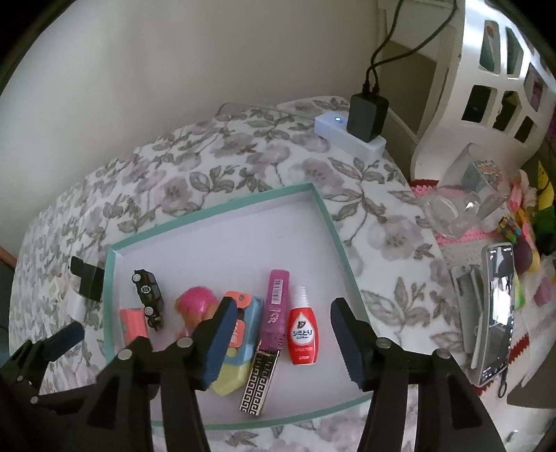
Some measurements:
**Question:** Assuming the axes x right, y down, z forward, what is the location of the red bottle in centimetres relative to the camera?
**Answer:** (1.8, 6.8, 17.9)

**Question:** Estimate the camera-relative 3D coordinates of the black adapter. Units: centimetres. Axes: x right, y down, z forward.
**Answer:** (11.1, -17.4, 21.8)

